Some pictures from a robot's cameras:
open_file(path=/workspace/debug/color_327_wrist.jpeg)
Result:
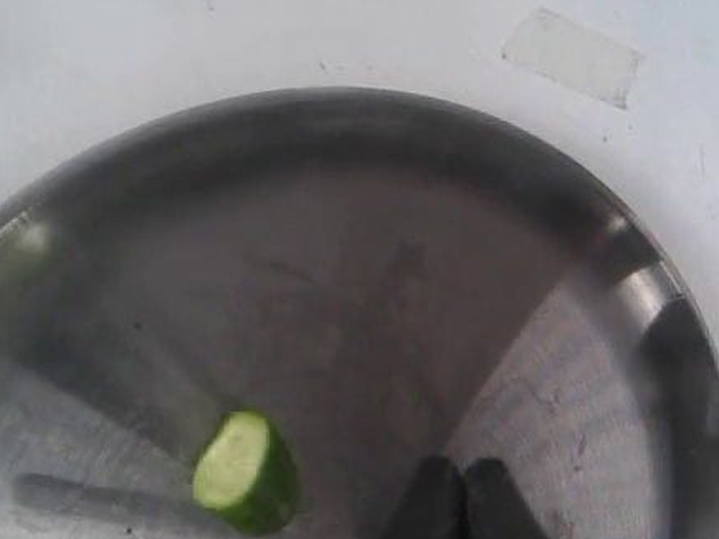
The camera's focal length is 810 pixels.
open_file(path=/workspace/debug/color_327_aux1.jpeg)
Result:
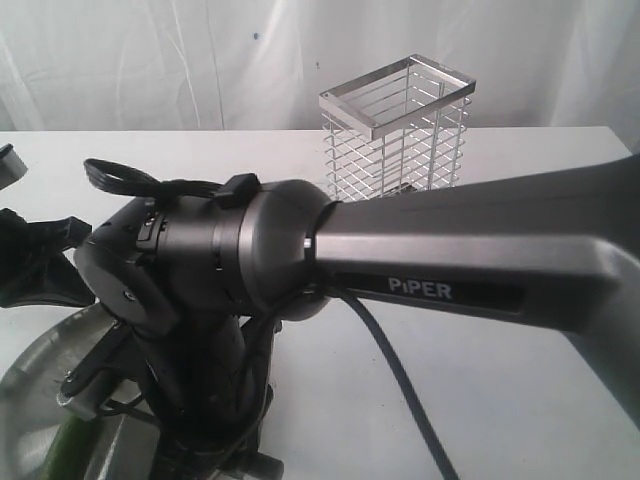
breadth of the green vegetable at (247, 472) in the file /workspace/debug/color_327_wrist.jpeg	27 mm.
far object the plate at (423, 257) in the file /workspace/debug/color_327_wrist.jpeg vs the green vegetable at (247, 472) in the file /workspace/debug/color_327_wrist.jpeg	The plate.
